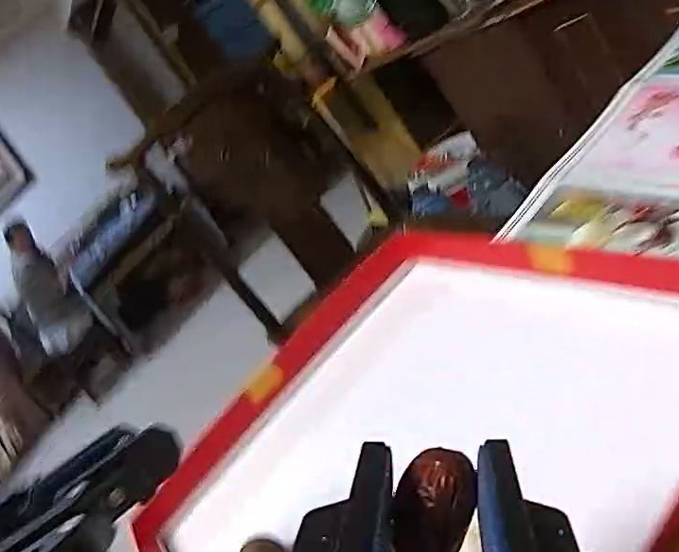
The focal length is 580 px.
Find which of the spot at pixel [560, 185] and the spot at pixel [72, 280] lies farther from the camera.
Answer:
the spot at pixel [72, 280]
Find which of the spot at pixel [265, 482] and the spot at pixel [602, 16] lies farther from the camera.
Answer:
the spot at pixel [602, 16]
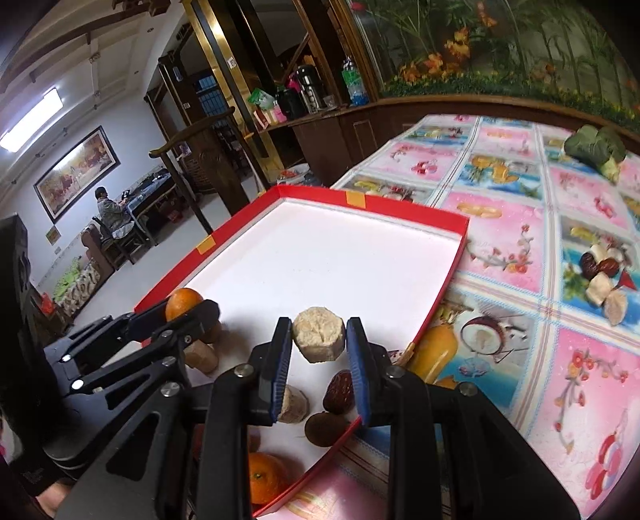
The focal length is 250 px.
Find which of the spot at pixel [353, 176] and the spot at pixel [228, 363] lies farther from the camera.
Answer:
the spot at pixel [353, 176]
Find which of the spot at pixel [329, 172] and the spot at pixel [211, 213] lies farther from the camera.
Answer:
the spot at pixel [211, 213]
